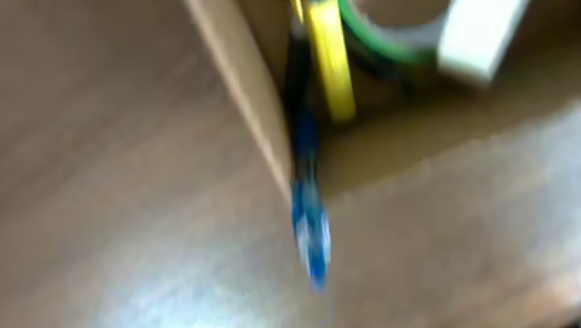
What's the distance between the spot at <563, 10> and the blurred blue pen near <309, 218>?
About 20.4 cm.
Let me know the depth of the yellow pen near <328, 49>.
About 22.5 cm.
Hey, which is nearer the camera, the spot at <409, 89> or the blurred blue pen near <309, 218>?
The blurred blue pen near <309, 218>.
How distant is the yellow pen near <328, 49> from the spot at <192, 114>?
About 10.1 cm.
